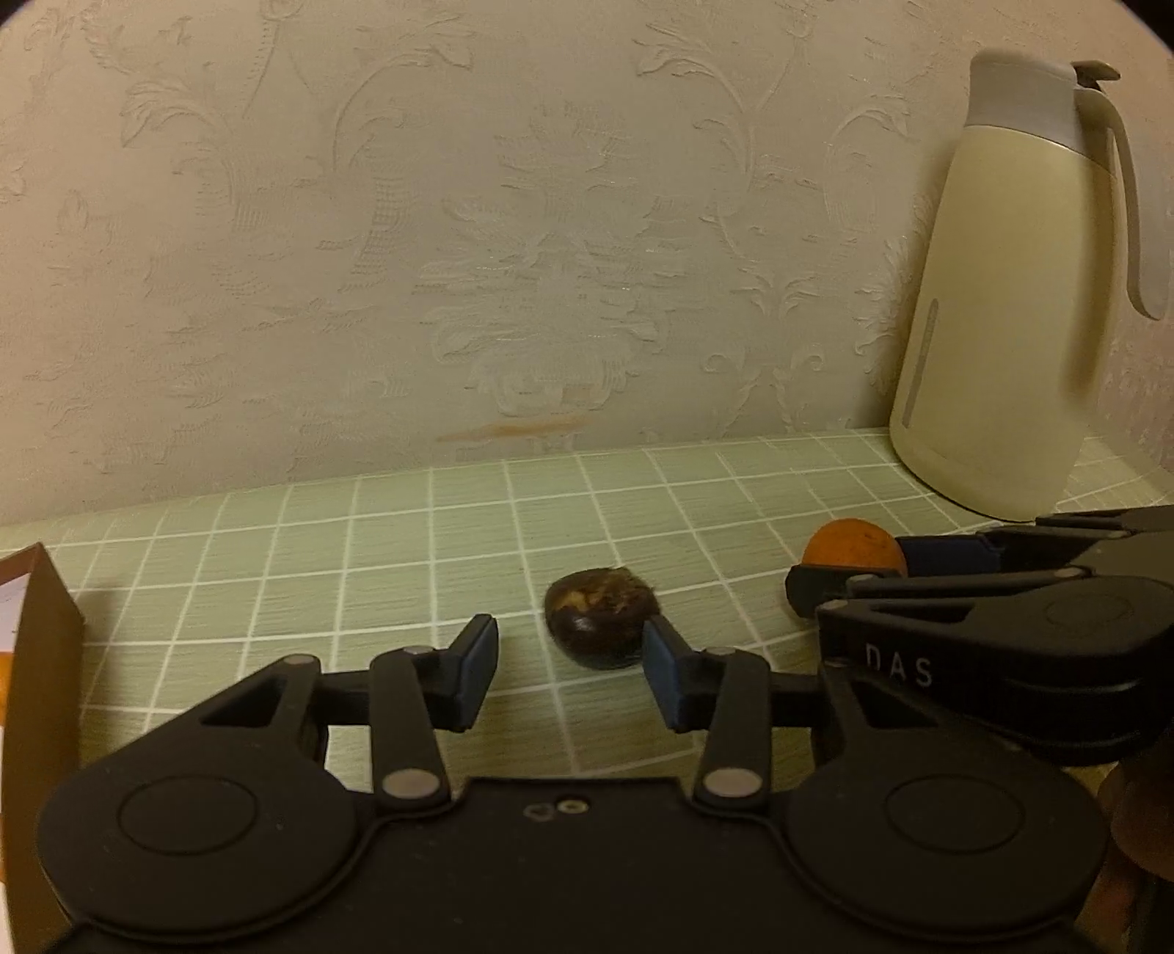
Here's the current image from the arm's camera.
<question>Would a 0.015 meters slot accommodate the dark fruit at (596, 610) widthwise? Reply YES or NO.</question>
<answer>NO.</answer>
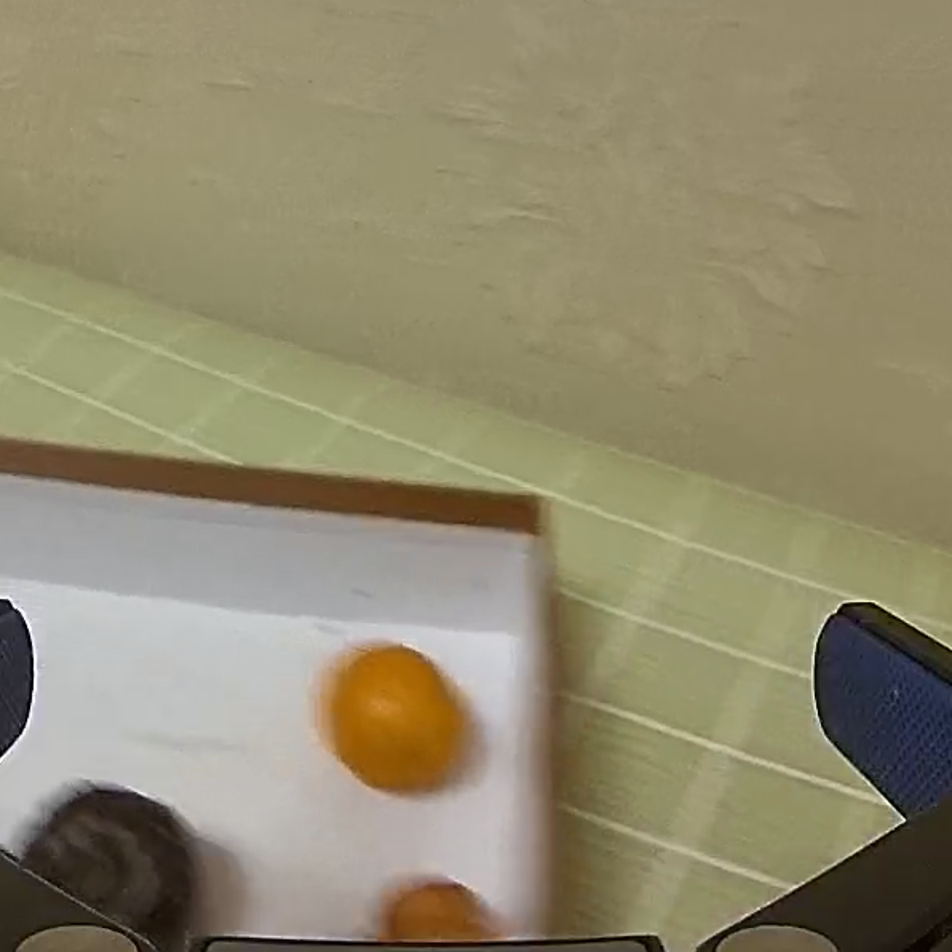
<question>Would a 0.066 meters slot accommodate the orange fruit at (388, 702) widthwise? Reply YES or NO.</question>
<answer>YES.</answer>
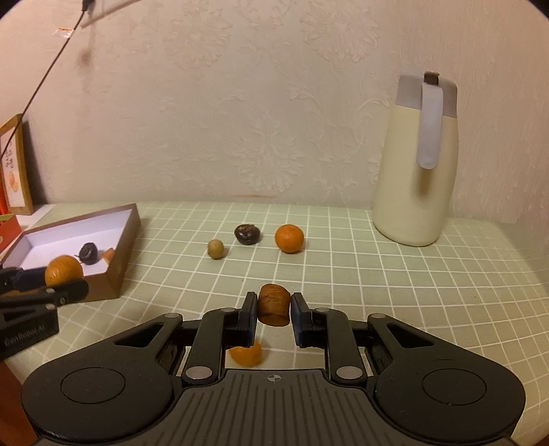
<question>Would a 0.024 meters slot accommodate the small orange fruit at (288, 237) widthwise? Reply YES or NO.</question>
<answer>NO.</answer>
